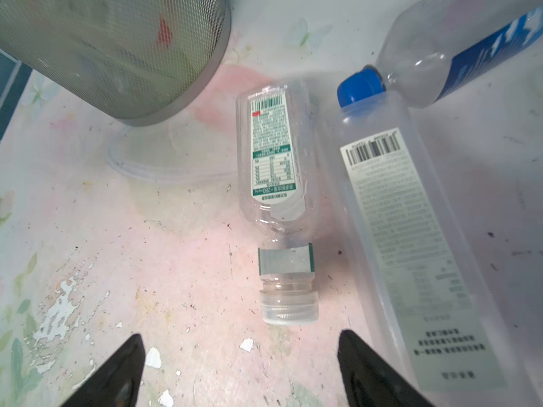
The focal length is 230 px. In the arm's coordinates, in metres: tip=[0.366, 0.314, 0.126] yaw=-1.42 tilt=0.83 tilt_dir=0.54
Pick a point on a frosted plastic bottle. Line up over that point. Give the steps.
Frosted plastic bottle: at (449, 40)
Where the gripper would land: (273, 322)
Offset right in the image ≈ 0.121 m
Offset up in the image ≈ 0.157 m
Image right, in the arm's axes = (cos(yaw), sin(yaw)) = (cos(-1.42), sin(-1.42)) = (0.150, -0.989)
Image up, in the arm's axes = (-sin(yaw), cos(yaw)) = (0.989, 0.150)
Move = offset right · image right + offset up · image up = 0.121 · (0.150, -0.989) + 0.157 · (0.989, 0.150) = (0.173, -0.096) m
Target = tip + move = (0.366, 0.314) + (0.173, -0.096) = (0.539, 0.218) m
Distance to move = √(0.173² + (-0.096)²) = 0.198 m
Lined up before the move (within 0.02 m)? 0.198 ≥ 0.02, so no
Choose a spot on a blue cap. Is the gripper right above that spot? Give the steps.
Blue cap: at (363, 85)
Where the gripper would land: (273, 322)
Offset right in the image ≈ 0.073 m
Offset up in the image ≈ 0.150 m
Image right, in the arm's axes = (cos(yaw), sin(yaw)) = (cos(-1.42), sin(-1.42)) = (0.150, -0.989)
Image up, in the arm's axes = (-sin(yaw), cos(yaw)) = (0.989, 0.150)
Move = offset right · image right + offset up · image up = 0.073 · (0.150, -0.989) + 0.150 · (0.989, 0.150) = (0.159, -0.050) m
Target = tip + move = (0.366, 0.314) + (0.159, -0.050) = (0.525, 0.264) m
Distance to move = √(0.159² + (-0.050)²) = 0.167 m
Lined up (within 0.02 m)? 0.167 ≥ 0.02, so no
